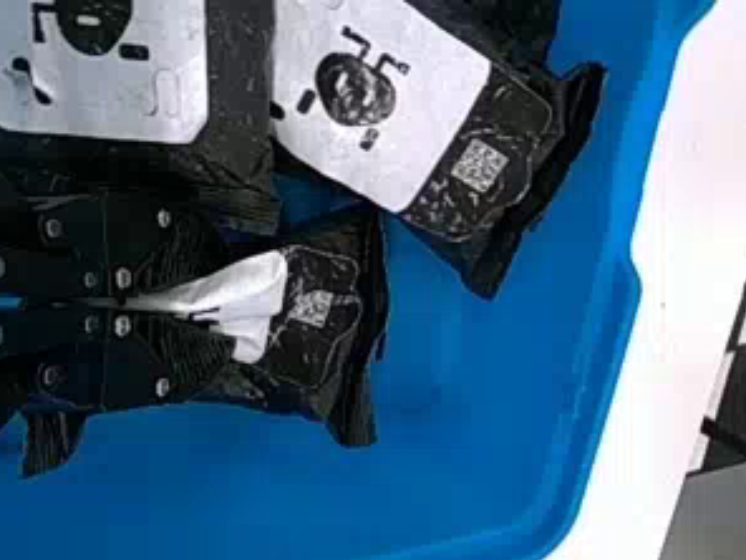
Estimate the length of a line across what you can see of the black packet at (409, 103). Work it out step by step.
True span ≈ 10.1 cm
Opposite edges: (279, 27), (555, 189)
Apparent span = √((555 - 279)² + (189 - 27)²) = 320 px
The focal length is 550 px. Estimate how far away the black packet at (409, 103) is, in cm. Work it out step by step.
Distance from the camera = focal length · true span / apparent span = 550 · 10.1 / 320 = 17.4 cm
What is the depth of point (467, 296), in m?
0.246
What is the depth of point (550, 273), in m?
0.211
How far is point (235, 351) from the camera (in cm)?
17.0
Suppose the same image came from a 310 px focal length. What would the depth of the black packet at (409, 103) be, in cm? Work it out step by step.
Distance from the camera = focal length · true span / apparent span = 310 · 10.1 / 320 = 9.8 cm
